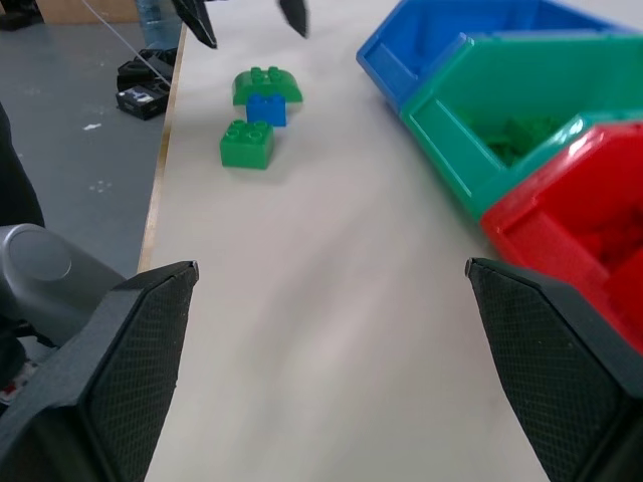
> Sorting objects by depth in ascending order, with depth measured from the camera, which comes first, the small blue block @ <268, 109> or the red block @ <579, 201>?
The red block
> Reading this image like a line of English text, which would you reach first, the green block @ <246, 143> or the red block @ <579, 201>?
The green block
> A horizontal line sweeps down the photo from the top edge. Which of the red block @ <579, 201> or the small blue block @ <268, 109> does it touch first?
The small blue block
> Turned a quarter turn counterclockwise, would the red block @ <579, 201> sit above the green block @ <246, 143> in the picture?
Yes
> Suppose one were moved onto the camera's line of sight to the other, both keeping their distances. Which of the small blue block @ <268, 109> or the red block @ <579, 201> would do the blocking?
The red block
